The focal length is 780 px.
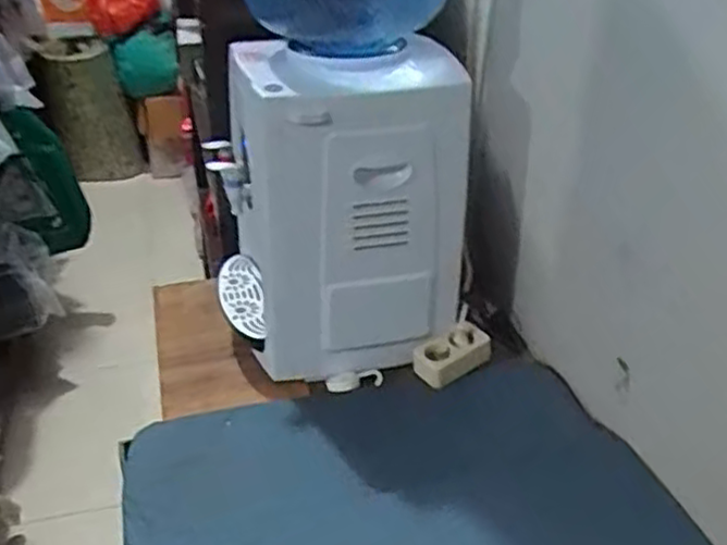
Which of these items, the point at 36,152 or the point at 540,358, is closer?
the point at 540,358

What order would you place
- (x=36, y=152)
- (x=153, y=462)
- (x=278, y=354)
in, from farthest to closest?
(x=36, y=152) → (x=278, y=354) → (x=153, y=462)

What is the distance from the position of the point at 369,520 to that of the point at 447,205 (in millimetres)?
429

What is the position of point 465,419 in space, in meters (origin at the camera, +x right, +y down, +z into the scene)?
(0.134, 0.194, 1.034)

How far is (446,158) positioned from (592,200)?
0.21 meters

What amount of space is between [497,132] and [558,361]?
37.2cm

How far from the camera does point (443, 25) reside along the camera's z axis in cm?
128.6

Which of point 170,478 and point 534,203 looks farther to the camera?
point 534,203

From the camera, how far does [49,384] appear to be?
7.827 feet

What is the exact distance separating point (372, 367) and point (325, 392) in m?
0.08

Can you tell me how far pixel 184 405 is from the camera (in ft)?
3.59

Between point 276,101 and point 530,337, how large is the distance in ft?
1.70

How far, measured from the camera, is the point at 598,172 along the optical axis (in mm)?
1070

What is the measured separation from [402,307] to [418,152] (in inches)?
8.97

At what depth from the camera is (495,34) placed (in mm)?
1250

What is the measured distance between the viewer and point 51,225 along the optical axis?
233.9 cm

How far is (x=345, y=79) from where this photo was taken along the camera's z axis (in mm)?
992

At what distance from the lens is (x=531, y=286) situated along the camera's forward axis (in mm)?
1177

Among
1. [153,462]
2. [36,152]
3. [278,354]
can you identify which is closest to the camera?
[153,462]

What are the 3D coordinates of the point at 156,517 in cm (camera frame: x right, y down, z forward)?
(-24.0, 28.3, 89.9)

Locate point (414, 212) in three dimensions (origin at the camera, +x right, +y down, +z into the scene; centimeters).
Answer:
(6.8, -8.1, 106.5)

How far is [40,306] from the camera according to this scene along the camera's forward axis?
236.9cm

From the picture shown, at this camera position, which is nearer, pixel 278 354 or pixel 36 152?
pixel 278 354
